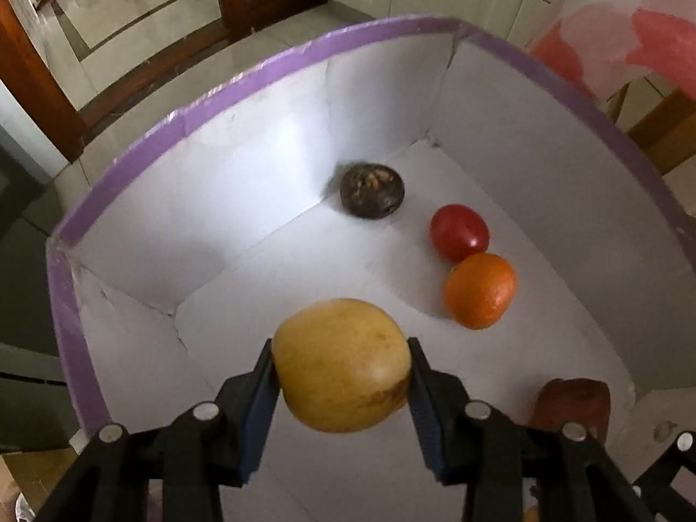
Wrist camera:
Turn the photo upside down with a half-turn. Is the yellow fruit near column 341, row 364 then to the left or right of the red tomato near column 458, row 233? Right
To make the dark wrinkled fruit near column 371, row 189 as far from the camera as the yellow fruit near column 341, row 364, which way would the dark wrinkled fruit near column 371, row 189 need to move, toward the camera or away from the camera? Toward the camera
If things can only be pushed rightward in the camera's view, which of the brown-red fruit near column 570, row 405 or the red tomato near column 458, row 233 should be pushed to widen the gap between them? The brown-red fruit
If an editor dragged the two together until they overlapped, respecting occlusion by depth, which of the yellow fruit near column 341, row 364 or the red tomato near column 458, row 233 would stay fully visible? The yellow fruit
In a y-up frame laid over the photo, is the y component of the offset vector from the red tomato near column 458, row 233 toward the brown-red fruit near column 570, row 405 negative or positive? Negative
